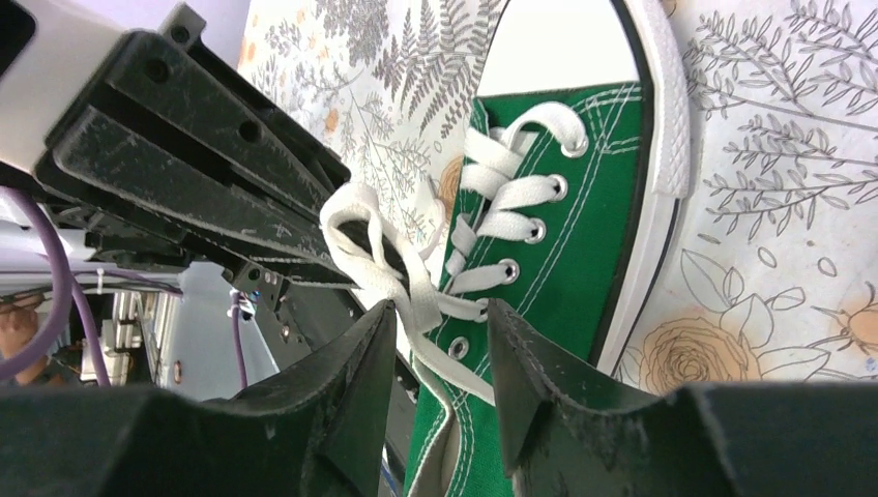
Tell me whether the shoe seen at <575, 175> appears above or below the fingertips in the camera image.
above
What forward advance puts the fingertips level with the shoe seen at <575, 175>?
0.043 meters
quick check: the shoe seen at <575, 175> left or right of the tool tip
right
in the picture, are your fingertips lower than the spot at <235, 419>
no
